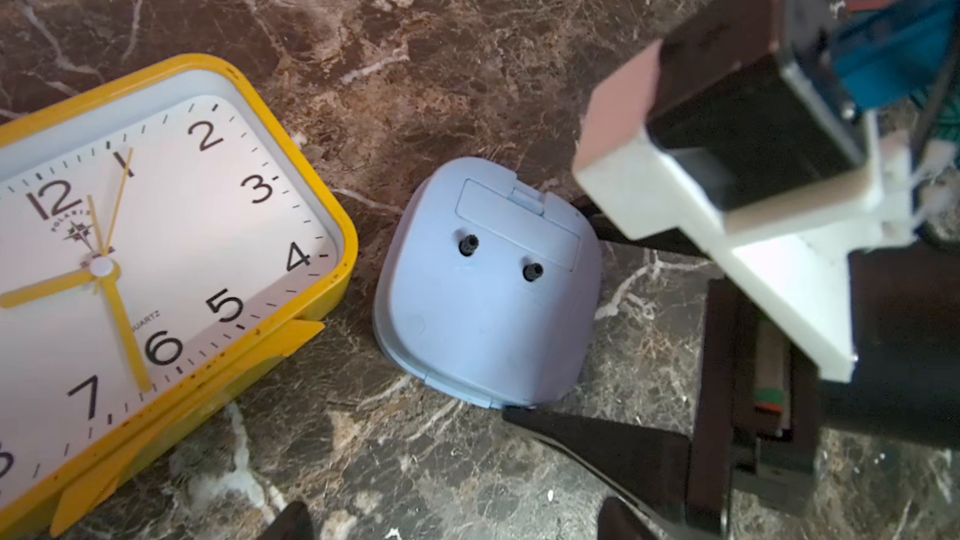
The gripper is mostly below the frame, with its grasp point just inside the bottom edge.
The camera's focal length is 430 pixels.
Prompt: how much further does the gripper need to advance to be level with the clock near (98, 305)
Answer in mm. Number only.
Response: 57

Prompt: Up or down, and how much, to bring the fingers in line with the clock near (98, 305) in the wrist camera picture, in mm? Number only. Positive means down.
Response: -19

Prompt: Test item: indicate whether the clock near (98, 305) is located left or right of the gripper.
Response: left

